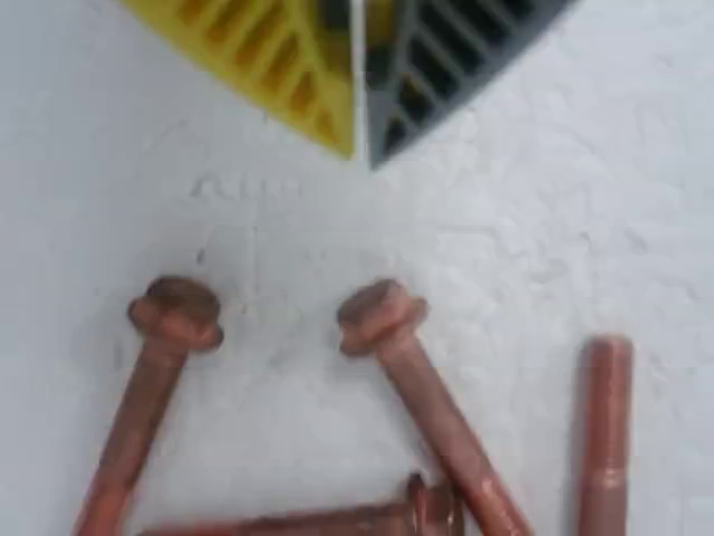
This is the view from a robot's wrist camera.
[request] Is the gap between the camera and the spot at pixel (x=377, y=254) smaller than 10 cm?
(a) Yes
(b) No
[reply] b
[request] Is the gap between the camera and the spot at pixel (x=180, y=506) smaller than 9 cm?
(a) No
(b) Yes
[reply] a
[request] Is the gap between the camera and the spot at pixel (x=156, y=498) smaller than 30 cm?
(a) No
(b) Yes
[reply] b
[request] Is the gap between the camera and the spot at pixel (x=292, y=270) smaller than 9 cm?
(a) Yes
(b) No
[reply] b
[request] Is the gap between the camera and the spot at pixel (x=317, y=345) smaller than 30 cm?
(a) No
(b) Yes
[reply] b
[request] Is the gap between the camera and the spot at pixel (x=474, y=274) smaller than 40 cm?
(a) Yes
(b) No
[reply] a
